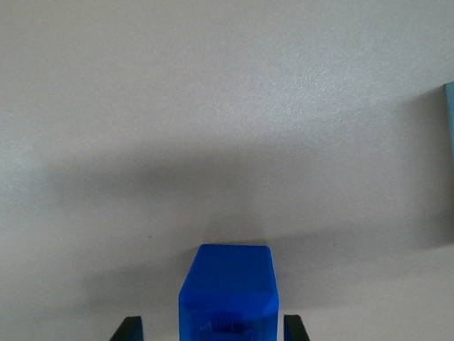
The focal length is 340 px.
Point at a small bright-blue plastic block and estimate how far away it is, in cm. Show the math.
Pixel: (228, 294)
Edge pixels: (179, 315), (277, 315)
Size in pixels = 277 - 179 = 98 px
Actual size ≈ 4.4 cm
Depth = focal length × actual size / size in pixels = 340 × 4.4 / 98 = 15.3 cm
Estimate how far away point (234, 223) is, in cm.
22.0
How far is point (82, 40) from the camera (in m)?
0.202
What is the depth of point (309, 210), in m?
0.217
